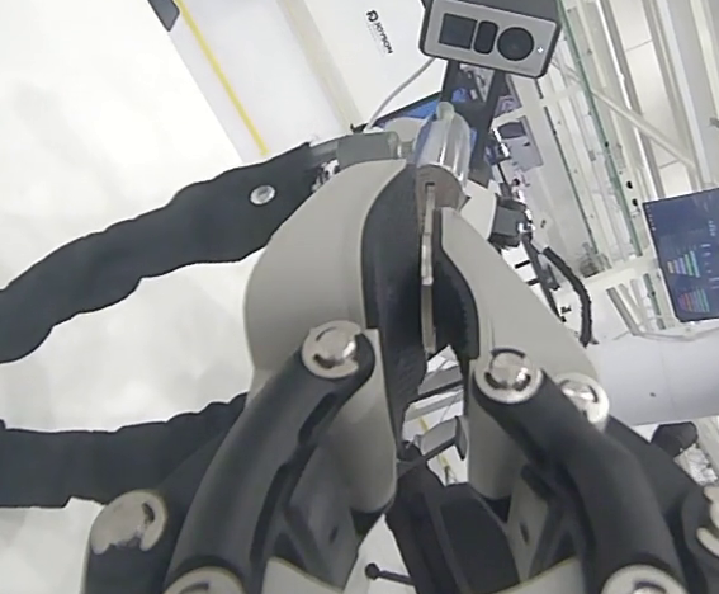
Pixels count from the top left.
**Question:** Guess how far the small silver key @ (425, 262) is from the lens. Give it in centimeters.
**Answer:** about 12.1 centimeters

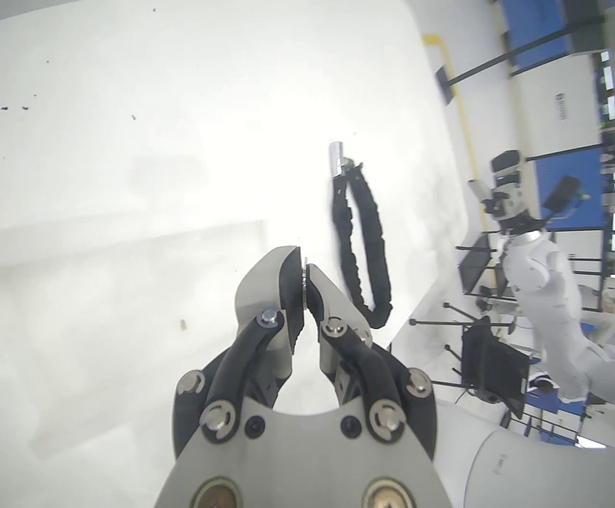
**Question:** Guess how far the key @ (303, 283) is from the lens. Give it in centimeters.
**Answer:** about 11.9 centimeters

